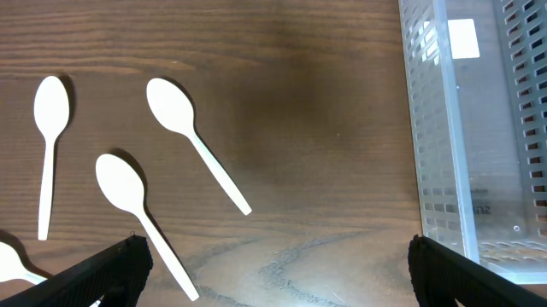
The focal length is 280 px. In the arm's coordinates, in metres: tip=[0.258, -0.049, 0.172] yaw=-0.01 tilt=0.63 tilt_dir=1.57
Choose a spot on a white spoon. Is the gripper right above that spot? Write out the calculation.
White spoon: at (169, 103)
Spot straight below the gripper: (276, 219)
Offset right in the picture ≈ -0.113 m
Offset up in the picture ≈ 0.119 m
Picture right, in the arm's axes = (cos(yaw), sin(yaw)) = (cos(-0.01), sin(-0.01)) = (1.000, -0.010)
Picture up, in the arm's axes = (-sin(yaw), cos(yaw)) = (0.010, 1.000)
Move = offset right × picture right + offset up × picture up = -0.113 × (1.000, -0.010) + 0.119 × (0.010, 1.000) = (-0.112, 0.120) m
Goal = tip + move = (0.258, -0.049) + (-0.112, 0.120) = (0.146, 0.071) m
Length of the move = √((-0.112)² + 0.120²) = 0.164 m
Lined up (within 0.02 m)? 0.164 ≥ 0.02, so no
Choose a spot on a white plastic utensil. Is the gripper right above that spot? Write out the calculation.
White plastic utensil: at (52, 107)
Spot straight below the gripper: (276, 219)
Offset right in the picture ≈ -0.241 m
Offset up in the picture ≈ 0.116 m
Picture right, in the arm's axes = (cos(yaw), sin(yaw)) = (cos(-0.01), sin(-0.01)) = (1.000, -0.010)
Picture up, in the arm's axes = (-sin(yaw), cos(yaw)) = (0.010, 1.000)
Move = offset right × picture right + offset up × picture up = -0.241 × (1.000, -0.010) + 0.116 × (0.010, 1.000) = (-0.240, 0.118) m
Goal = tip + move = (0.258, -0.049) + (-0.240, 0.118) = (0.018, 0.069) m
Length of the move = √((-0.240)² + 0.118²) = 0.267 m
Lined up (within 0.02 m)? 0.267 ≥ 0.02, so no
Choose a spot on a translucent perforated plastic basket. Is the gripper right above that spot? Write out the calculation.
Translucent perforated plastic basket: at (475, 39)
Spot straight below the gripper: (276, 219)
Offset right in the picture ≈ 0.214 m
Offset up in the picture ≈ 0.191 m
Picture right, in the arm's axes = (cos(yaw), sin(yaw)) = (cos(-0.01), sin(-0.01)) = (1.000, -0.010)
Picture up, in the arm's axes = (-sin(yaw), cos(yaw)) = (0.010, 1.000)
Move = offset right × picture right + offset up × picture up = 0.214 × (1.000, -0.010) + 0.191 × (0.010, 1.000) = (0.216, 0.189) m
Goal = tip + move = (0.258, -0.049) + (0.216, 0.189) = (0.474, 0.140) m
Length of the move = √(0.216² + 0.189²) = 0.287 m
Lined up (within 0.02 m)? 0.287 ≥ 0.02, so no
